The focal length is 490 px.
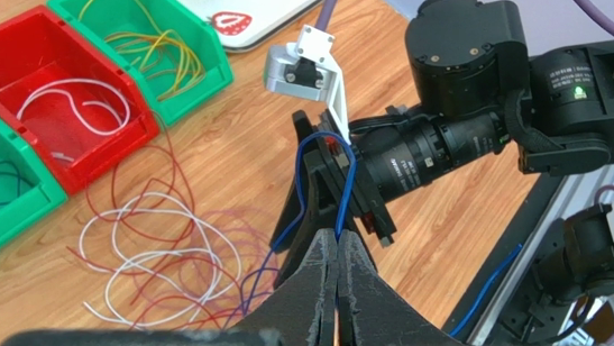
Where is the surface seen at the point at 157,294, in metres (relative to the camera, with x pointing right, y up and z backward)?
(-0.150, -0.123, -0.498)

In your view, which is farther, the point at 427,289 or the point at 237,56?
the point at 237,56

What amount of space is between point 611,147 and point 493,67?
10.7cm

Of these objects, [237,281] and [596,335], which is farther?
[596,335]

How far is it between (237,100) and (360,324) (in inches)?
23.14

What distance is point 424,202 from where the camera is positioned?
2.070ft

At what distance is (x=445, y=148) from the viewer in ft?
1.09

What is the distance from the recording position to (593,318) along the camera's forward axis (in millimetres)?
593

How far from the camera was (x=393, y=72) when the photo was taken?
2.432ft

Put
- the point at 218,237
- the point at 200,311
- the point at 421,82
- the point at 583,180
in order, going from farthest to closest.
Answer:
1. the point at 583,180
2. the point at 218,237
3. the point at 200,311
4. the point at 421,82

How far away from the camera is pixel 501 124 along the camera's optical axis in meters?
0.33

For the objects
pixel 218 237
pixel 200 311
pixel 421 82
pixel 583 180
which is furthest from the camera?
pixel 583 180

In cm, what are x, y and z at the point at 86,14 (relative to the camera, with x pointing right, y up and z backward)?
(-25.8, 18.7, -59.1)

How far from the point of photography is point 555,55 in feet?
1.06

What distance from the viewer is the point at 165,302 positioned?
19.55 inches

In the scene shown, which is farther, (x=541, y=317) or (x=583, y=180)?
(x=583, y=180)

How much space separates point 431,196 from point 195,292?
32.4cm

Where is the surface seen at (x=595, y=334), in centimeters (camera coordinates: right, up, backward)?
(36.8, -20.6, -58.6)

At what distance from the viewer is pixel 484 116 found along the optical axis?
32.2cm

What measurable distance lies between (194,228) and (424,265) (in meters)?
0.28

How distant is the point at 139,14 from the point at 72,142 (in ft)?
0.64

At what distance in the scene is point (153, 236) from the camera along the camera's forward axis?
52.9cm

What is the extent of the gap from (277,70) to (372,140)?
87 millimetres
